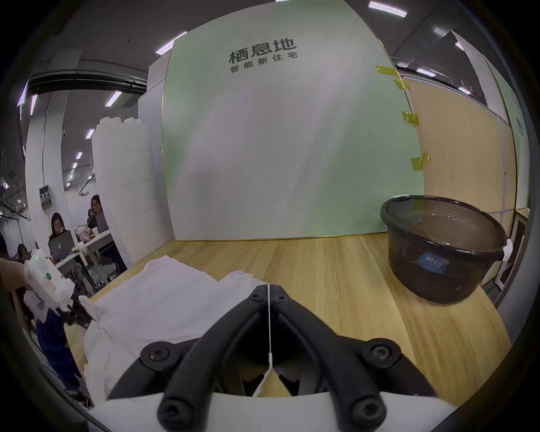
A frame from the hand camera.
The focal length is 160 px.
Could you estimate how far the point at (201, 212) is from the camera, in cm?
65.8 centimetres.
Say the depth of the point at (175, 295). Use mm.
345 millimetres.
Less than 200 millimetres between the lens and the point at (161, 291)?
No.
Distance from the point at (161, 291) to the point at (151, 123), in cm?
81.0 centimetres.
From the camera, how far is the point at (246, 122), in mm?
535 millimetres.
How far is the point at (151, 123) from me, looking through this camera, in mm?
599 millimetres.
